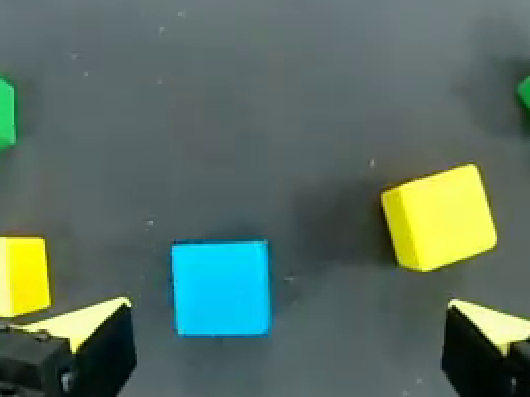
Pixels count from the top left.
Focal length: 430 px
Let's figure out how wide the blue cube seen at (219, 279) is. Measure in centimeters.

approximately 3.1 cm

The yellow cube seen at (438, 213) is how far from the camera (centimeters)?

approximately 13.8 cm

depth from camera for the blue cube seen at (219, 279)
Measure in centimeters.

approximately 13.4 cm

